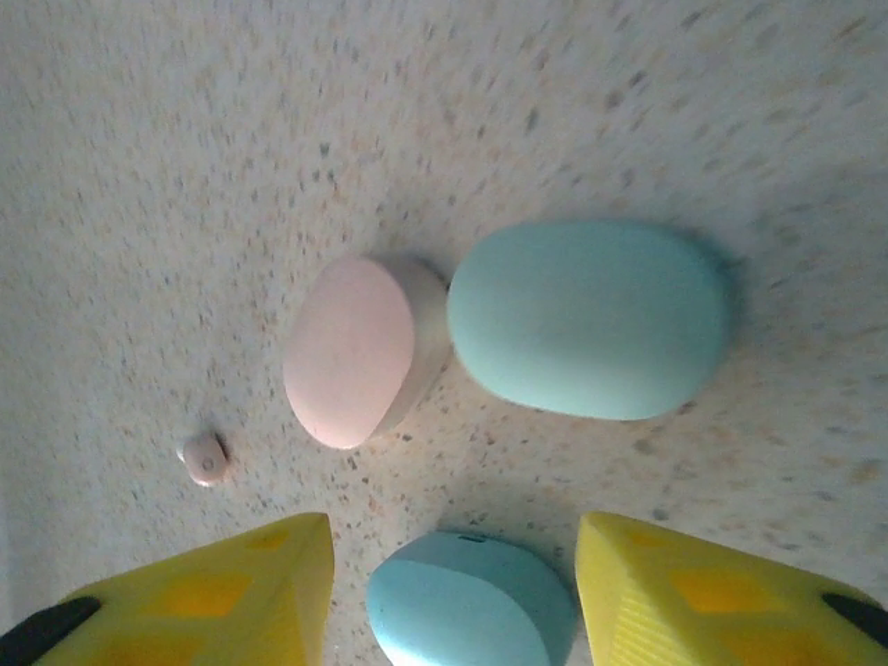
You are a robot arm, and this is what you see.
Side to side, the width of the tiny pink earbud located at (206, 459) is about 0.017 metres.
In this image, the depth of the blue case located at (472, 601) is roughly 0.138 metres.
Seen from the camera, of the tiny pink earbud located at (206, 459) and the pink case located at (358, 351) the further one is the tiny pink earbud.
